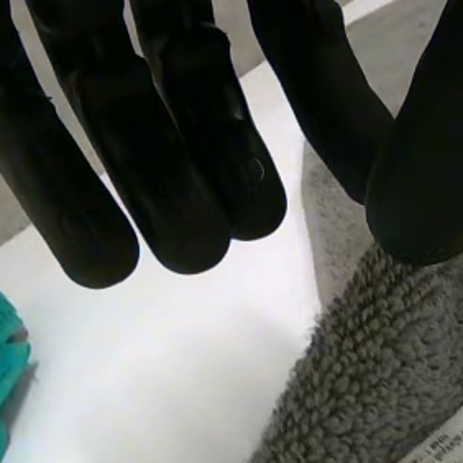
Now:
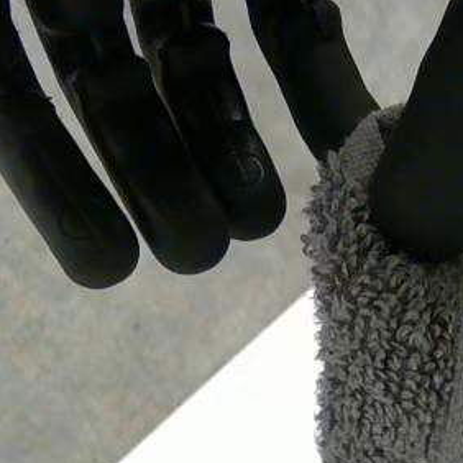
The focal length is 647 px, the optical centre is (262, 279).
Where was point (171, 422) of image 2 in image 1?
[6, 246]
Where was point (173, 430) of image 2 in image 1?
[6, 253]
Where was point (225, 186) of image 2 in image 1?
moved
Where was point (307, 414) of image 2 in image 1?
hidden
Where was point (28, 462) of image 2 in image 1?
out of view
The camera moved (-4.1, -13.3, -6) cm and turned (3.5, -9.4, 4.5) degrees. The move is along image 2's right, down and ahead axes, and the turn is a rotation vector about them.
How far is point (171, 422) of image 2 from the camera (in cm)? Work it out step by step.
In image 1: (6, 246)
Lens distortion: small
With the camera's turn undone = (6, 246) rotated by (-3.5, 9.4, -4.5) degrees = (122, 301)
Parallax in y = 301 - 422 = -121 px
Pixels from centre = 301 - 279 = 22 px
Depth = (focal length * move down - pixels from centre * move ahead) / parallax = (647 * (-13.3) - 22 * (-6)) / (-121) = (-8605.1 - (-132)) / (-121) = -8473.1 / (-121) = 70.0 cm
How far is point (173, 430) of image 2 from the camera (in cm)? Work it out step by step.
In image 1: (6, 253)
Lens distortion: small
With the camera's turn undone = (6, 253) rotated by (-3.5, 9.4, -4.5) degrees = (122, 308)
Parallax in y = 308 - 430 = -122 px
Pixels from centre = 308 - 279 = 29 px
Depth = (focal length * move down - pixels from centre * move ahead) / parallax = (647 * (-13.3) - 29 * (-6)) / (-122) = (-8605.1 - (-174)) / (-122) = -8431.1 / (-122) = 69.1 cm
